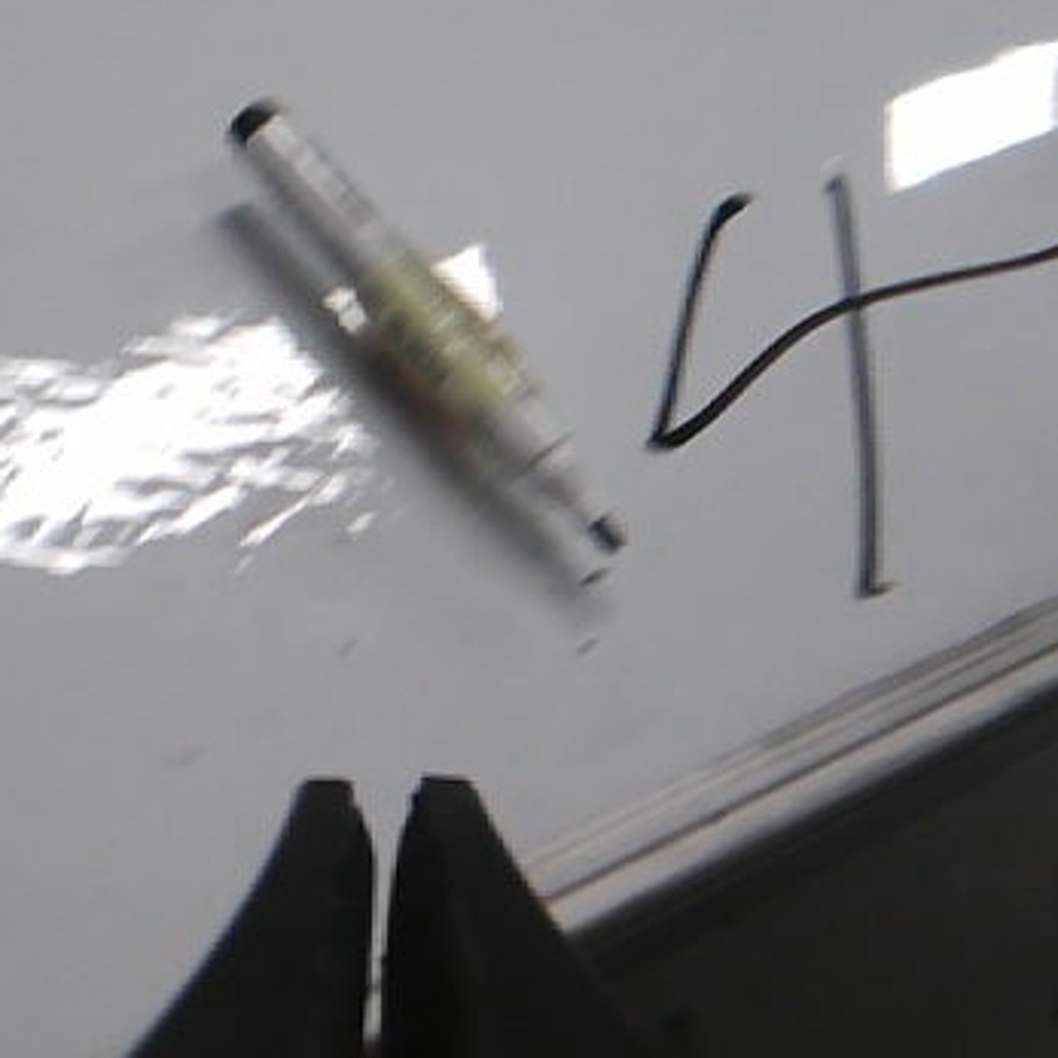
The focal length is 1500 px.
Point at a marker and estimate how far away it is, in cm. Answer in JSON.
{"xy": [458, 361], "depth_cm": 31.7}
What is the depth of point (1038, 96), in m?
0.43
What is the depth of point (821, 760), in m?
0.32
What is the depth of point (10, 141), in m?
0.34
